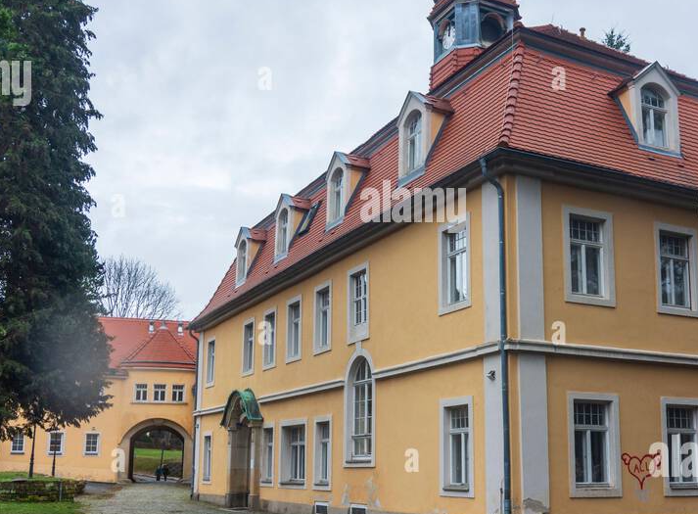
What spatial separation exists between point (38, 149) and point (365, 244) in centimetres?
796

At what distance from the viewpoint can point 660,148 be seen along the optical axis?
19.0 metres

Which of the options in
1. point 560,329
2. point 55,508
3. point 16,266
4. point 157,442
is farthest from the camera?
point 157,442

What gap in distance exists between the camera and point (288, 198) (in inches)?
1165

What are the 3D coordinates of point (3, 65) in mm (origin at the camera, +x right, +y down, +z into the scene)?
(-3550, -1981, 9506)

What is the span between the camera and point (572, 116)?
1825 cm

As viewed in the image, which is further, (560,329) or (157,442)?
(157,442)

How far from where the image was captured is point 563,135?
17599 mm

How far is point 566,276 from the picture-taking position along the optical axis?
16.8 metres

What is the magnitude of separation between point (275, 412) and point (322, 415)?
421cm

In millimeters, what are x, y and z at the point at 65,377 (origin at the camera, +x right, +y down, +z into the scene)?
(-6523, 2780, 21214)

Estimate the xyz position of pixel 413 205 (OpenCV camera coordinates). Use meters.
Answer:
(1.45, -1.15, 19.82)

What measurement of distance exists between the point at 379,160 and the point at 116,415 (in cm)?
3691

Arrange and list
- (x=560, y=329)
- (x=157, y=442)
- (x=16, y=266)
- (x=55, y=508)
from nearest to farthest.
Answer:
(x=560, y=329) < (x=16, y=266) < (x=55, y=508) < (x=157, y=442)

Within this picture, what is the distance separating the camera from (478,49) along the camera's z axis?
24527 mm

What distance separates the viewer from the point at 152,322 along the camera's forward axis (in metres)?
63.2

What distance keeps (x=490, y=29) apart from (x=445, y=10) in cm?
154

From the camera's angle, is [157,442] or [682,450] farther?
[157,442]

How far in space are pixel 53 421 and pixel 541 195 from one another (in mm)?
13291

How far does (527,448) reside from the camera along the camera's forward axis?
611 inches

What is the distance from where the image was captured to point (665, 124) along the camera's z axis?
19312 mm

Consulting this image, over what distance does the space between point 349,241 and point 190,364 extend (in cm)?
3657

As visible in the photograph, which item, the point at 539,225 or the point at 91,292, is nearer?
the point at 539,225
